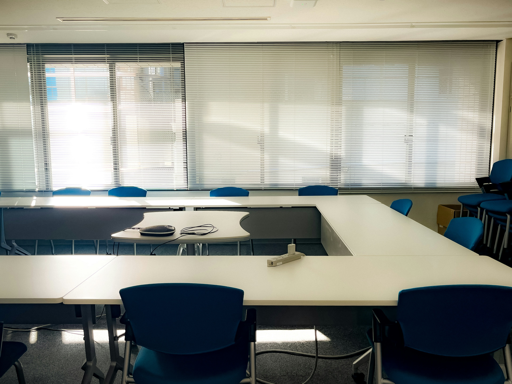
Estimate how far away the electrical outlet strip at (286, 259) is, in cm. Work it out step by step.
Edges: (267, 265), (304, 254)
True size ~ 21.0 cm
Size in pixels = sqrt((304 - 267)**2 + (265 - 254)**2) = 39 px
Focal length ~ 350 px
Distance from the camera = focal length * true size / size in pixels = 350 * 21.0 / 39 = 188.5 cm
